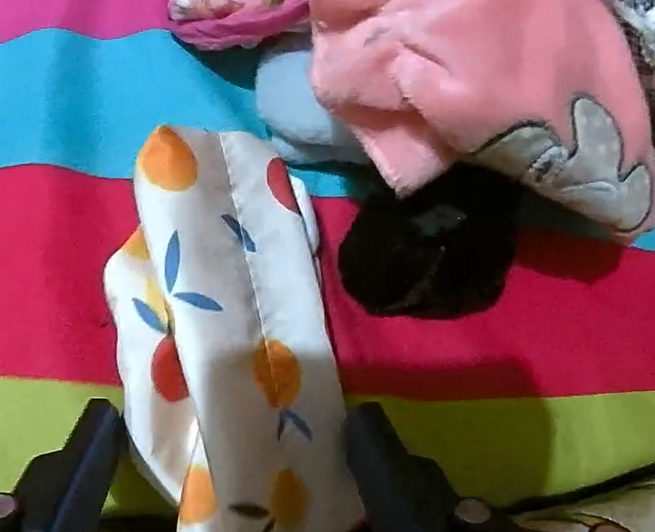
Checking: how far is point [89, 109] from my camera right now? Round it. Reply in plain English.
It's 14 cm away.
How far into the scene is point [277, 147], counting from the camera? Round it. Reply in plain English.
That's 15 cm.
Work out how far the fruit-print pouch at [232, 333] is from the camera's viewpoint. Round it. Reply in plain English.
Around 10 cm.
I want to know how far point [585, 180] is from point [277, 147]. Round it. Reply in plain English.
Estimated: 9 cm.
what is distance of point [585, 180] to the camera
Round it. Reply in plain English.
It's roughly 11 cm from the lens.
